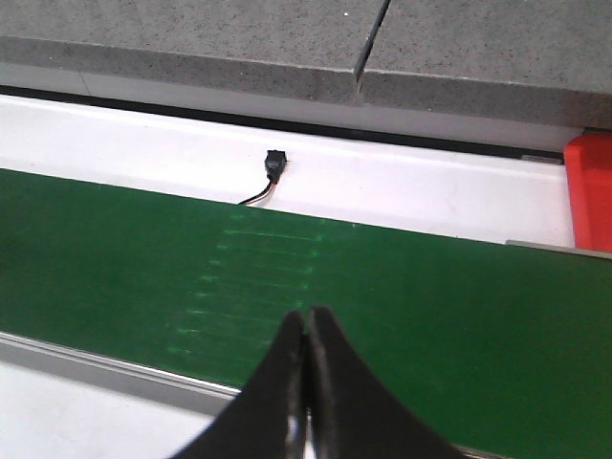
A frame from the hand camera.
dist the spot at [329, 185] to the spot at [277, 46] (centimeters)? Around 15.8 centimeters, point to point.
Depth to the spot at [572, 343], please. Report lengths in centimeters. 29.6 centimeters or so.
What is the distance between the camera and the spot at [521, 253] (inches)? Maybe 13.4 inches.
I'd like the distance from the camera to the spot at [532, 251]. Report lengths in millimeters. Depth: 340 millimeters.
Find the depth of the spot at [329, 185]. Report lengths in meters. 0.495 meters from the camera.
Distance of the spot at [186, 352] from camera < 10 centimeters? nope
